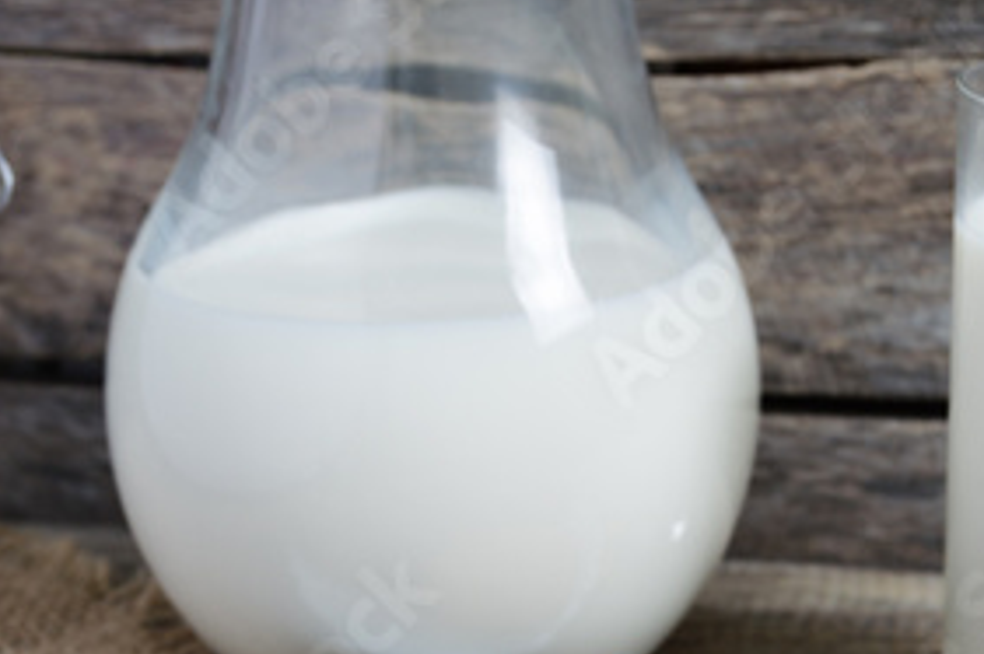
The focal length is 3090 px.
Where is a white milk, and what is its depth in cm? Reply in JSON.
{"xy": [432, 435], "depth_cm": 53.4}
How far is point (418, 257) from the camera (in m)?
0.546
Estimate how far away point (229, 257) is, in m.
0.556
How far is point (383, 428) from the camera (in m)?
0.533
